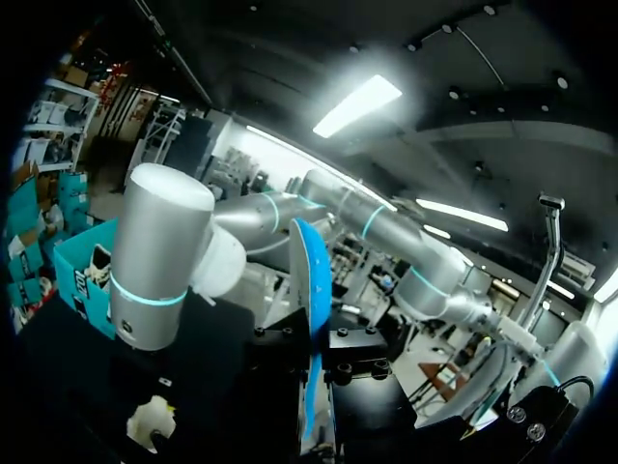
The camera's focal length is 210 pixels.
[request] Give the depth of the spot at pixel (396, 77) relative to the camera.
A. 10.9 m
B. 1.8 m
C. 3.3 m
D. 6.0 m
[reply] B.
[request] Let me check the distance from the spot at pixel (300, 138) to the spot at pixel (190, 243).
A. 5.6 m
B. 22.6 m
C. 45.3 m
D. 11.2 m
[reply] A.
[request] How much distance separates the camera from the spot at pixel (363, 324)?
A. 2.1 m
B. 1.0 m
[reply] A.
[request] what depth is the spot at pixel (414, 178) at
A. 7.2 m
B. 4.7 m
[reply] B.
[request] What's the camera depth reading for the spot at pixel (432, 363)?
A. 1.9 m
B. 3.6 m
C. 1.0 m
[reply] C.
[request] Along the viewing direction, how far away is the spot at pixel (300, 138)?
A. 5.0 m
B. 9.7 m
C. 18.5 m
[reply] A.
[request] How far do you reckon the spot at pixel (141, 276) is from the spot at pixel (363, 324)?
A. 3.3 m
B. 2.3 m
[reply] B.
